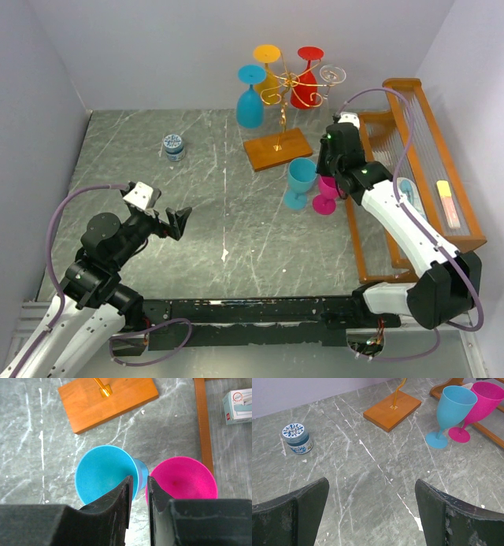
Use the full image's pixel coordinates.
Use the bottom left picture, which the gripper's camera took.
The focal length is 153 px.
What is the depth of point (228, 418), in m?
0.298
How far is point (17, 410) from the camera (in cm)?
39.2
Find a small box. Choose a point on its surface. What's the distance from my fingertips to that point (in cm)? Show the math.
Where the fingertips would meet: pixel (139, 479), depth ≈ 14.9 cm
Small box: pixel (240, 405), depth ≈ 28.2 cm
Forward = object depth − fingertip depth = 28.2 − 14.9 = 13.3 cm
Right of the fingertips ≈ 18.2 cm
Down from the fingertips ≈ -12.2 cm
Straight-line distance = √(forward² + right² + down²) = √(13.3² + 18.2² + (-12.2)²) = 25.6 cm
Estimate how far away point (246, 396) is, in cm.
28.1
